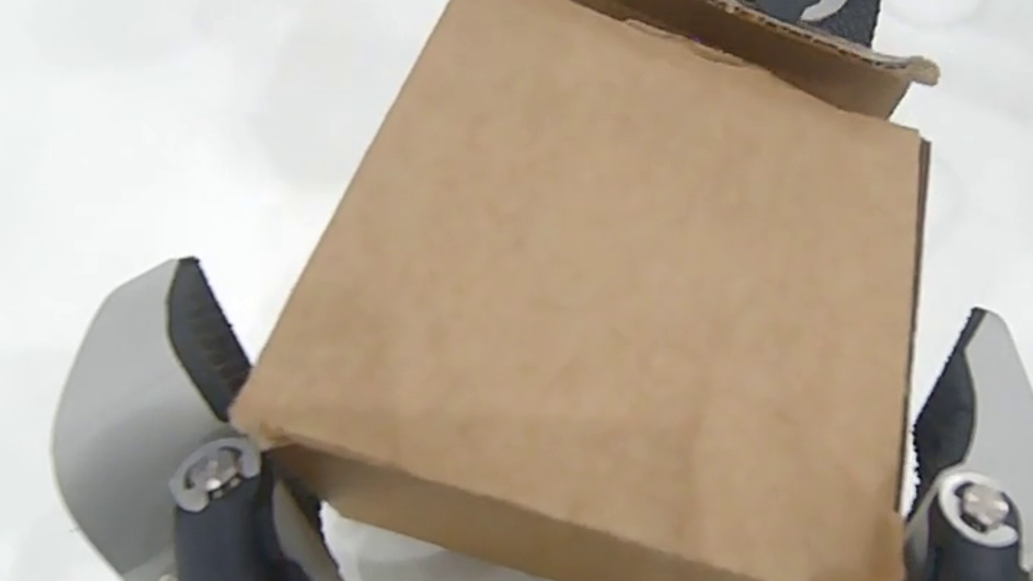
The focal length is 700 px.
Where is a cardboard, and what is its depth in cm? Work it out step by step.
Position in the image: (598, 329)
Edges: (354, 177), (906, 395)
Size in pixels = √((906 − 354)² + (395 − 177)²) = 593 px
Physical size ≈ 8.0 cm
Depth = focal length × physical size / size in pixels = 700 × 8.0 / 593 = 9.4 cm
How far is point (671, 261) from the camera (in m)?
0.095
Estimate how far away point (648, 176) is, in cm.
10.1
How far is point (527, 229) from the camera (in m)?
0.092
